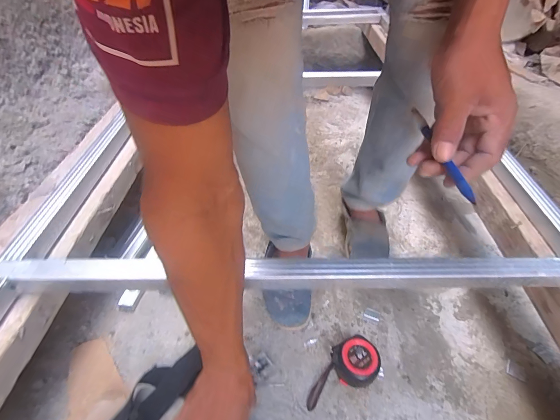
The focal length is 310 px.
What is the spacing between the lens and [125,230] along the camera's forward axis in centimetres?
69.4

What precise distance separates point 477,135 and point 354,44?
1323 millimetres

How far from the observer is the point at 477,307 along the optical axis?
0.616 metres

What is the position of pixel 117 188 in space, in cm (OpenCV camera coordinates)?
(-29.9, -4.1, 58.5)

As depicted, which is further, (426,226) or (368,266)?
(426,226)

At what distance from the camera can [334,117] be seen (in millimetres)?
1243

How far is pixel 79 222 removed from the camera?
50.5 centimetres

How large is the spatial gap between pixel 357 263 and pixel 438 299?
338mm

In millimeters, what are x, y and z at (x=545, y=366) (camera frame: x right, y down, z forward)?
(462, 272, 527)

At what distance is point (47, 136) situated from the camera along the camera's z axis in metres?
0.645

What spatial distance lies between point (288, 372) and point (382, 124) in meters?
0.439

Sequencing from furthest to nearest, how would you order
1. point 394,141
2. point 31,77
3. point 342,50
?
point 342,50, point 31,77, point 394,141

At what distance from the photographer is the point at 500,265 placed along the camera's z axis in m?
0.390

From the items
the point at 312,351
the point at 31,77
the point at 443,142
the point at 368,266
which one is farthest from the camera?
the point at 31,77

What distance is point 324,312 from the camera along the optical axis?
60.9cm

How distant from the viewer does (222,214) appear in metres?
0.247

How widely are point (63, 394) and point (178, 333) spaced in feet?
0.579

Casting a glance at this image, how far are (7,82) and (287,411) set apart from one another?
795 mm

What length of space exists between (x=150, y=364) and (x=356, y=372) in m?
0.338

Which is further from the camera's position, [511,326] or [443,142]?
[511,326]

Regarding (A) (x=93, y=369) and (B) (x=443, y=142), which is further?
(A) (x=93, y=369)

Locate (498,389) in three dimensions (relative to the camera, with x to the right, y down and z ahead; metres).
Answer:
(0.359, 0.293, 0.501)

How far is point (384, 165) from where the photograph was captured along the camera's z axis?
1.723ft
